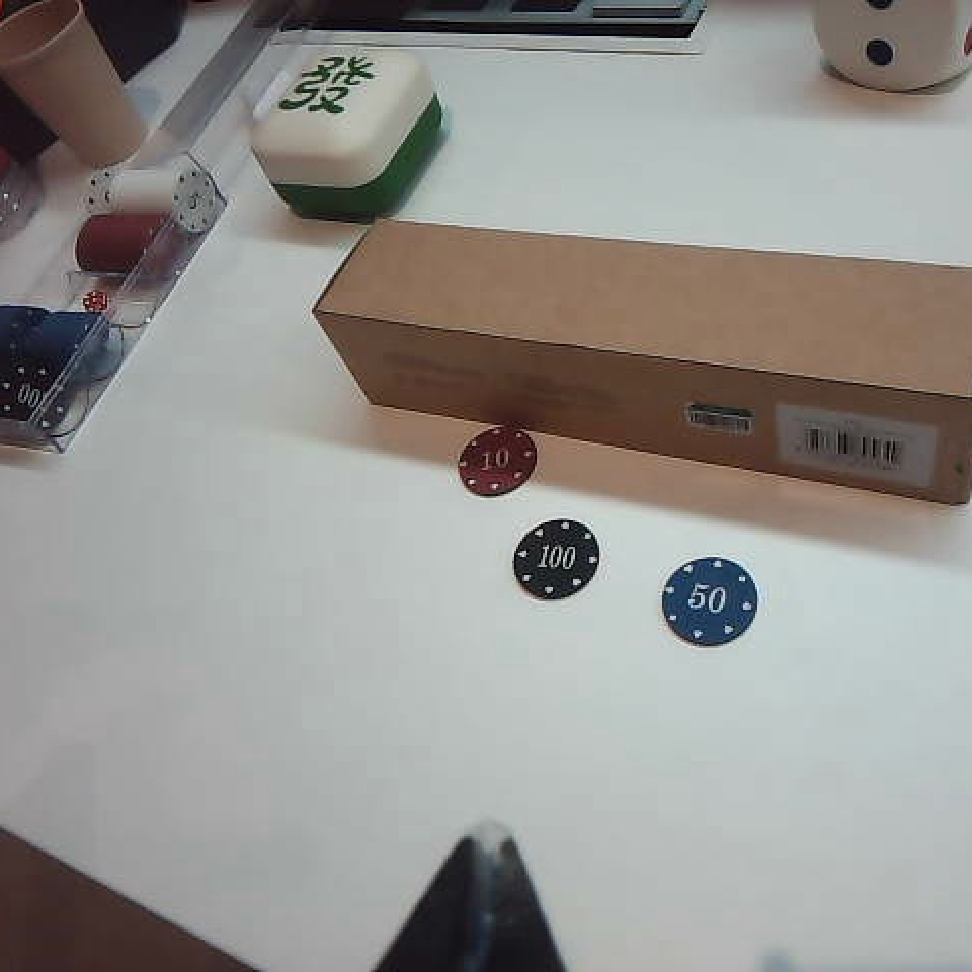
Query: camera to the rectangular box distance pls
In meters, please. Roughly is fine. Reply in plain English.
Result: Roughly 0.34 m from the viewpoint.
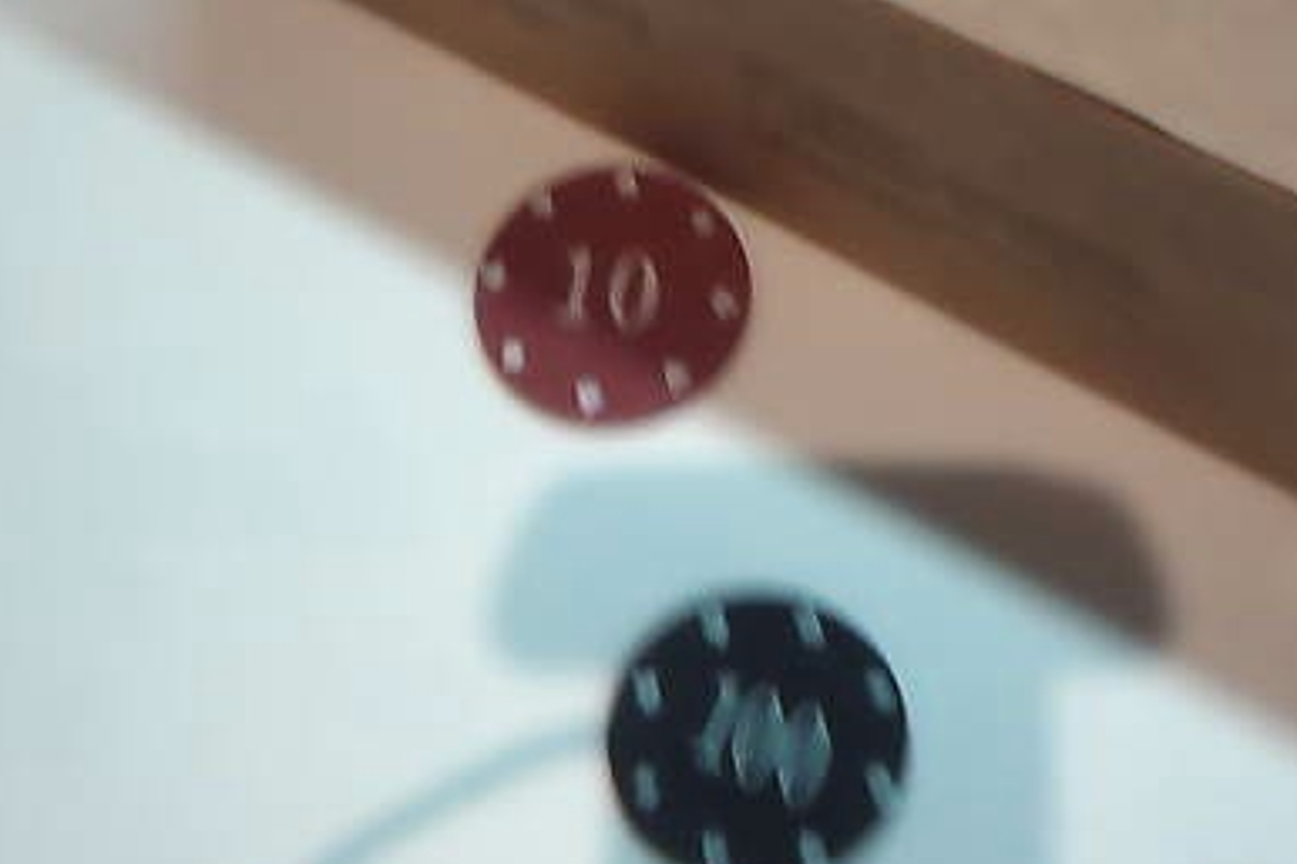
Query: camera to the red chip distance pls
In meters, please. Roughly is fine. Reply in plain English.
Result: Roughly 0.21 m from the viewpoint.
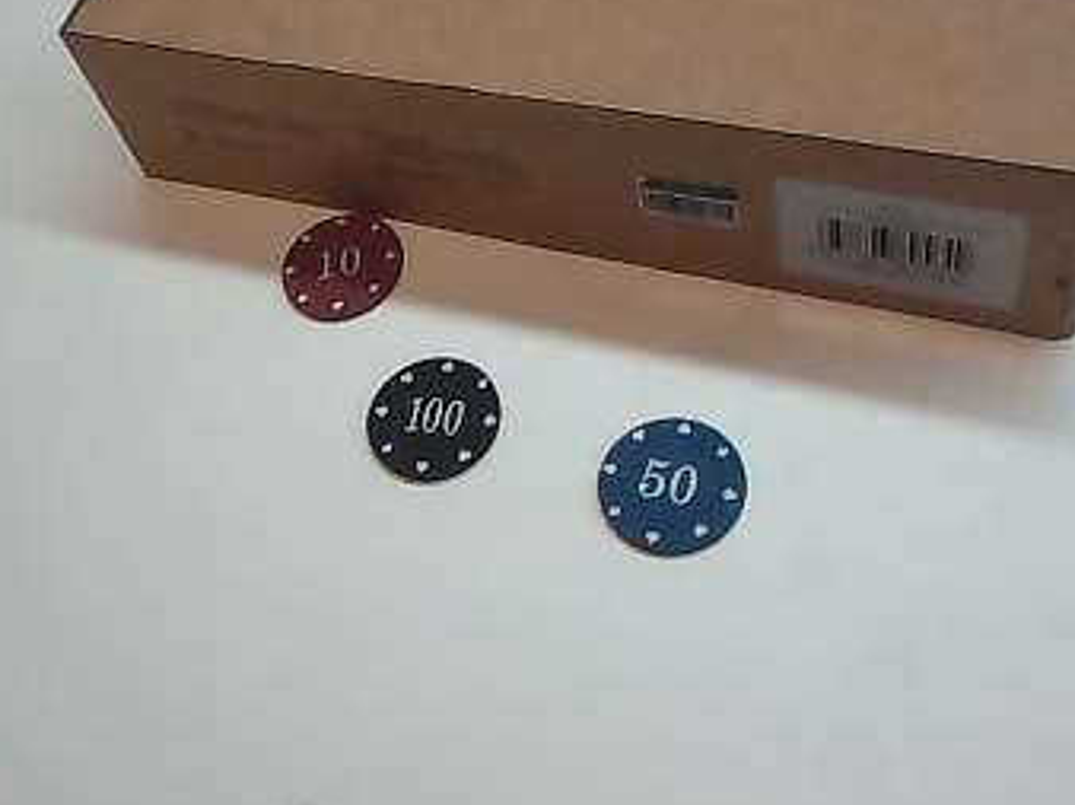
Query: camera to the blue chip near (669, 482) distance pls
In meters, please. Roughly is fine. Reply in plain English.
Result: Roughly 0.38 m from the viewpoint.
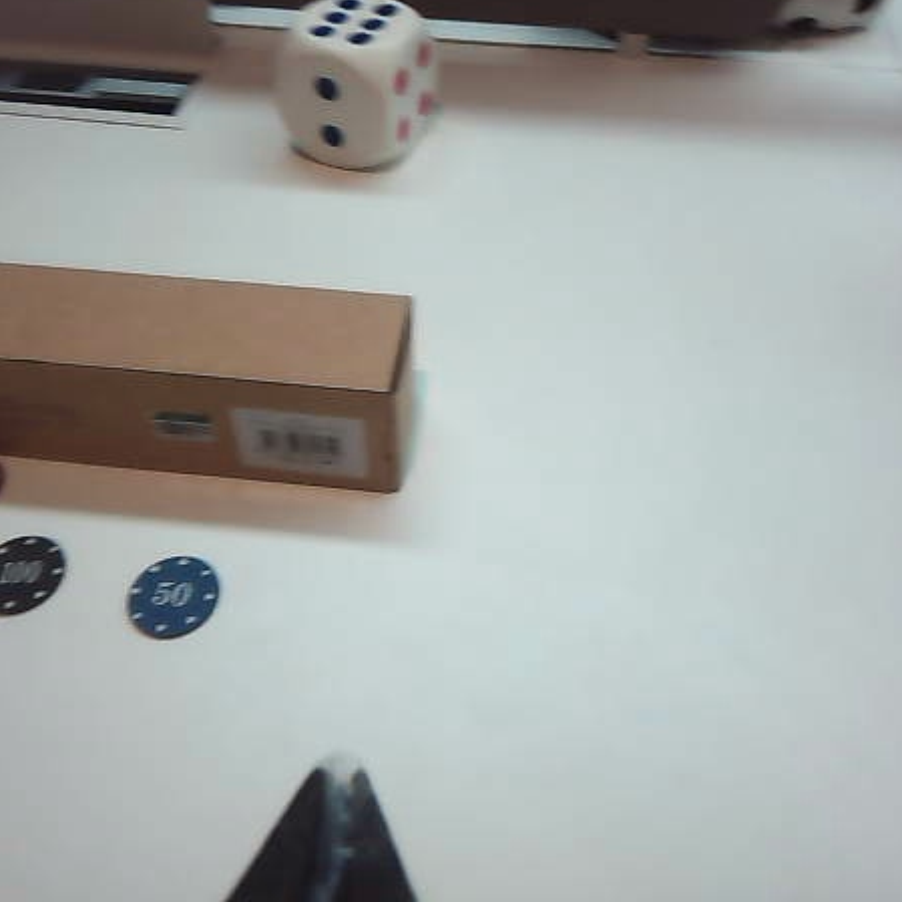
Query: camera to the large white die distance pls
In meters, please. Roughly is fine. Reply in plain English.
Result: Roughly 0.56 m from the viewpoint.
